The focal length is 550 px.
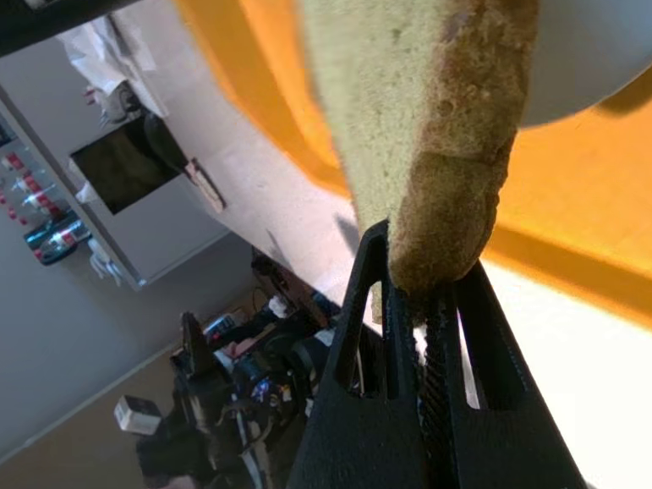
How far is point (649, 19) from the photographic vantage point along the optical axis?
96 mm

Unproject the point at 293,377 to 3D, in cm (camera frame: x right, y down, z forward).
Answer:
(-4.1, 17.1, 69.8)

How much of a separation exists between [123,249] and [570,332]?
5.578 ft

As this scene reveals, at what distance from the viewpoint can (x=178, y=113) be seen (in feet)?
2.317

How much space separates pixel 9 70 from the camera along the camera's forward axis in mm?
1498

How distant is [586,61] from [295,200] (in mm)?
391

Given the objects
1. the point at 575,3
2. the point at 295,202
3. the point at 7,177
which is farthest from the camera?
the point at 7,177

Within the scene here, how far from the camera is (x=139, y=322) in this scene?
2.021m

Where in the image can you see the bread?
[423, 121]

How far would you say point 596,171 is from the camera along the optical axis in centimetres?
15.1

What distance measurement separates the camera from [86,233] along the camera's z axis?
1825mm

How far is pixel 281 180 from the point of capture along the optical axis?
487mm

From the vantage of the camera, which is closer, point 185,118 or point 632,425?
point 632,425

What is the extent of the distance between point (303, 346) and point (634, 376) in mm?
539

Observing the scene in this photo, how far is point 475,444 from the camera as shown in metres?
0.074

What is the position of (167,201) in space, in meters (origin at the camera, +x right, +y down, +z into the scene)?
(-0.488, -0.130, 1.728)

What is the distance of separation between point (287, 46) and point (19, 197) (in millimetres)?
1750

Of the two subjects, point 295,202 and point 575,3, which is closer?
point 575,3
